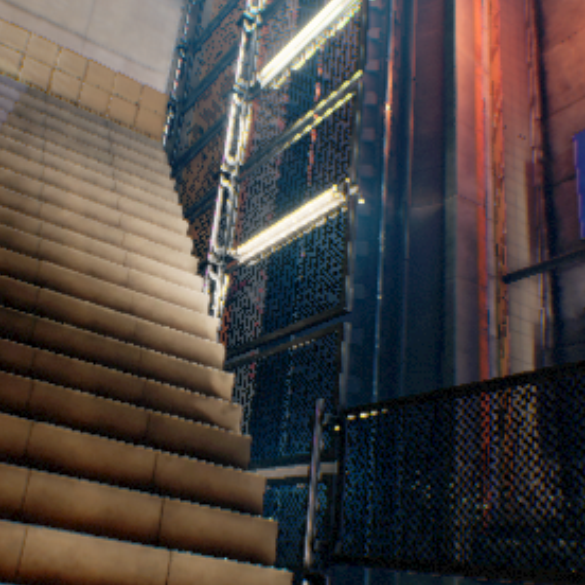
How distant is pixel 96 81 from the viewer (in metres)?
10.9

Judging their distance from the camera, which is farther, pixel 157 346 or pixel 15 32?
pixel 15 32

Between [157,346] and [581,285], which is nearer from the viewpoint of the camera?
[157,346]

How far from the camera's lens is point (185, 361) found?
6.45m

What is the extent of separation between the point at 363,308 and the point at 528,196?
17.6ft

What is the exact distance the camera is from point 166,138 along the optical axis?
37.2ft

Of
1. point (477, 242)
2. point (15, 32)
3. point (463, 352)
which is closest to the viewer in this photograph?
point (15, 32)

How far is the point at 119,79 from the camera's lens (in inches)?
439

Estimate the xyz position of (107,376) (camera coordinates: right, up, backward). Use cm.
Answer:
(-163, -72, -567)

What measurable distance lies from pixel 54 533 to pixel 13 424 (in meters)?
0.89

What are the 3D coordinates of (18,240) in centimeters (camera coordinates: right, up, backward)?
(-281, 53, -654)

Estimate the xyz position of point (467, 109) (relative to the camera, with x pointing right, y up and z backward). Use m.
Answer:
(3.91, 4.29, -16.81)

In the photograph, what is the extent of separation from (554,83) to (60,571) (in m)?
17.6

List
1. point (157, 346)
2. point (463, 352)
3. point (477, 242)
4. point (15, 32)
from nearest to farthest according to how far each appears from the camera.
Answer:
point (157, 346)
point (15, 32)
point (463, 352)
point (477, 242)

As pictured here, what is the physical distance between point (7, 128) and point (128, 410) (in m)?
4.89

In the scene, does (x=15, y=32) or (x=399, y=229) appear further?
(x=399, y=229)

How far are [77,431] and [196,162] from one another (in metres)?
7.55

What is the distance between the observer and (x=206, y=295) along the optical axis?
304 inches

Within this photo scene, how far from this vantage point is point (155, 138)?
1124 cm

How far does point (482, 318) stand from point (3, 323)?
11.3 metres

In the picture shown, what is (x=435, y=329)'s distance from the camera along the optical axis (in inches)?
582

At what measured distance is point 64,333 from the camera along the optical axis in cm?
579

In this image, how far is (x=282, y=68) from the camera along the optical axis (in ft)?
28.2
